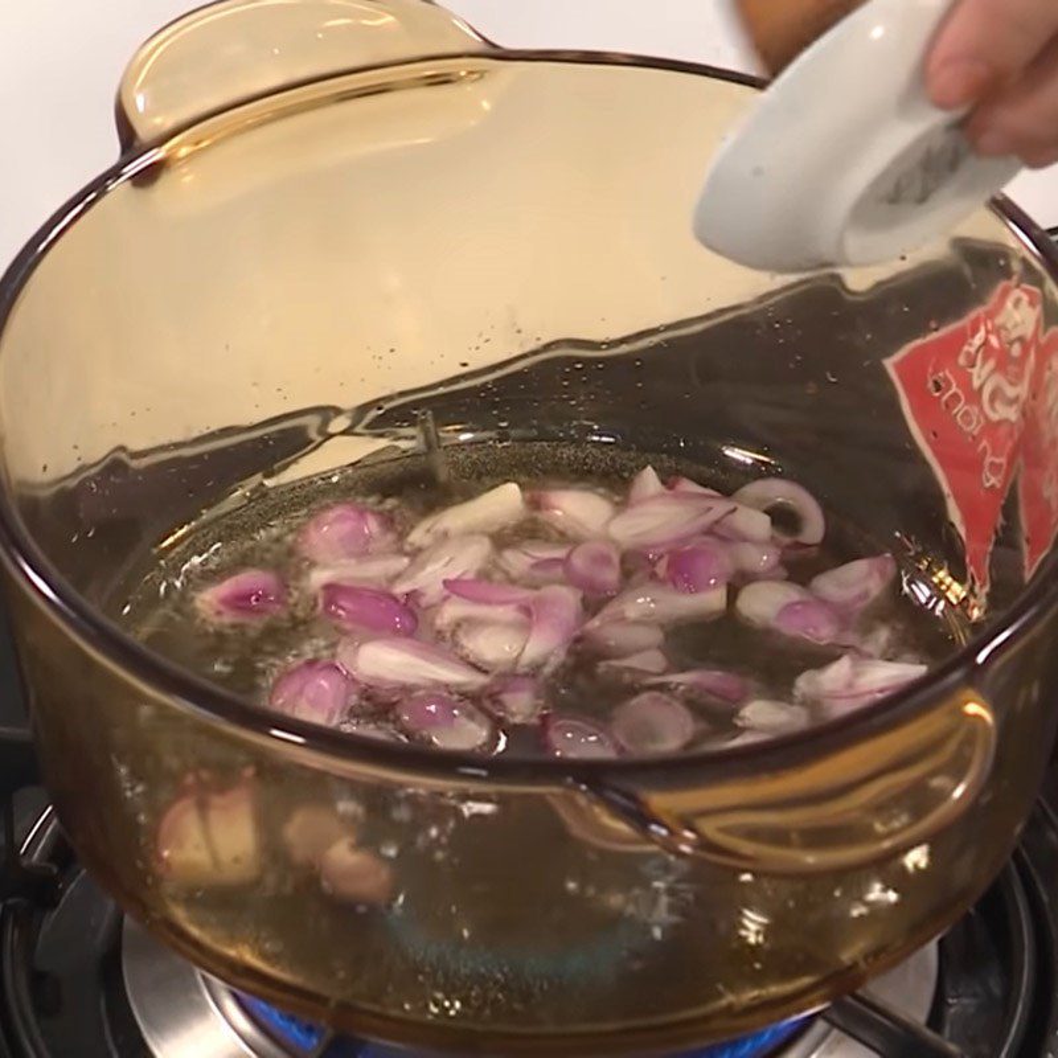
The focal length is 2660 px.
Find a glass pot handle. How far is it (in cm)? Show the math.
Location: (821, 796)
Opposite edges: (627, 824), (992, 761)
Size in the image = sqrt((992 - 627)^2 + (824 - 761)^2) = 370 px
Real size: about 6.6 cm
Depth = focal length * real size / size in the image = 2660 * 6.6 / 370 = 47.4 cm
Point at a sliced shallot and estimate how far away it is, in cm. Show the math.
Location: (407, 664)
Opposite edges: (339, 655), (487, 676)
Size in the image = sqrt((487 - 339)^2 + (676 - 655)^2) = 149 px
Real size: about 3.5 cm
Depth = focal length * real size / size in the image = 2660 * 3.5 / 149 = 62.5 cm
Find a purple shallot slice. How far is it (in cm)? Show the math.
Location: (366, 610)
Opposite edges: (320, 598), (418, 623)
Size in the image = sqrt((418 - 320)^2 + (623 - 598)^2) = 101 px
Real size: about 2.5 cm
Depth = focal length * real size / size in the image = 2660 * 2.5 / 101 = 65.8 cm
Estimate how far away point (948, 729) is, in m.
0.479
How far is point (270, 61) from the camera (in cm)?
64.4
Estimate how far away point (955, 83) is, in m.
0.482
